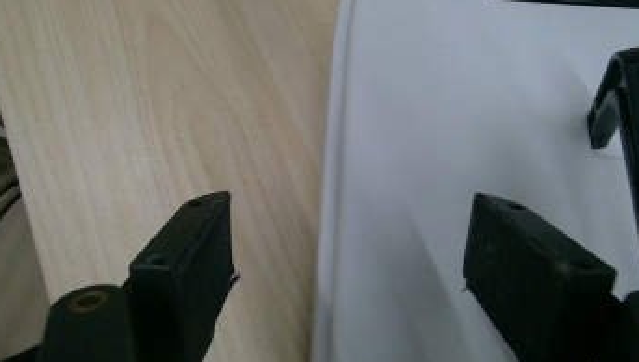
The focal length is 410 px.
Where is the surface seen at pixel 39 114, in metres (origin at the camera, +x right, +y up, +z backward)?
(-0.114, 0.027, -0.162)

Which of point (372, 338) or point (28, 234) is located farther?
point (28, 234)

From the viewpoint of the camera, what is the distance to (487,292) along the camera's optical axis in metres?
0.09

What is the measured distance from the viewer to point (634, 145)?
97mm

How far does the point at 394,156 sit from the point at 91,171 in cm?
11.6

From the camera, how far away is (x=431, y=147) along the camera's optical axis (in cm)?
13.4

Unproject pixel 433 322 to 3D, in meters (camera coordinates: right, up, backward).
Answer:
(0.034, -0.042, -0.119)

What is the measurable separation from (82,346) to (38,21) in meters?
0.18

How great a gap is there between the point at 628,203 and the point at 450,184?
0.06 meters

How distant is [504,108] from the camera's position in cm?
14.0

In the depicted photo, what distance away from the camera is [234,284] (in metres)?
0.15

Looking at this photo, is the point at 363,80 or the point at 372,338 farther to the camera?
the point at 363,80

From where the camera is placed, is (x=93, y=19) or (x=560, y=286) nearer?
(x=560, y=286)

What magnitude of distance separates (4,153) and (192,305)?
27.0 cm

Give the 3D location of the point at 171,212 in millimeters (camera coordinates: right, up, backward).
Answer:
(-56, -12, -152)

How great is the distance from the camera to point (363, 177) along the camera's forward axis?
5.14 inches

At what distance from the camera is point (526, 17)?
0.495 ft

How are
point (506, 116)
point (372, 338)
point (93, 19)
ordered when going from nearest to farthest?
point (372, 338), point (506, 116), point (93, 19)

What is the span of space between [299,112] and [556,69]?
0.312ft

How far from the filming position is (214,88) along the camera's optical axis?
0.551 feet

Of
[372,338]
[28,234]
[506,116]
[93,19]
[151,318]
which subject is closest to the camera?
[151,318]

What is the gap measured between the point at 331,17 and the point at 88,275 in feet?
0.47

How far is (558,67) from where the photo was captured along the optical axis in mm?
145
